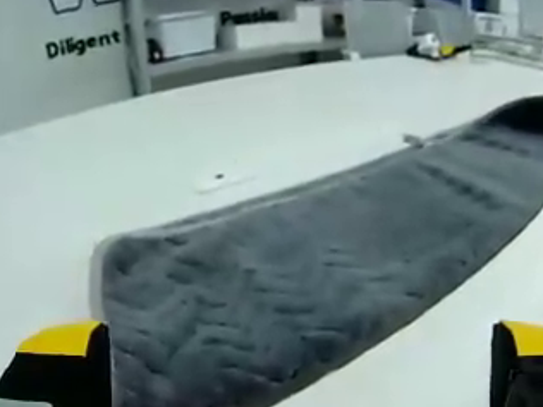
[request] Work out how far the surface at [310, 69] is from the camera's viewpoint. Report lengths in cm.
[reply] 100.4 cm
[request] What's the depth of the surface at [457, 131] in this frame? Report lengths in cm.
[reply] 44.2 cm
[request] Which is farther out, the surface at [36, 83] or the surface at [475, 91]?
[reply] the surface at [36, 83]
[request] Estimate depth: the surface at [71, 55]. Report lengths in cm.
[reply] 203.9 cm
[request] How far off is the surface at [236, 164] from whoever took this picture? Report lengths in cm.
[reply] 42.1 cm
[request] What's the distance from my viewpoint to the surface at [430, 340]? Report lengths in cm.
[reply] 17.8 cm
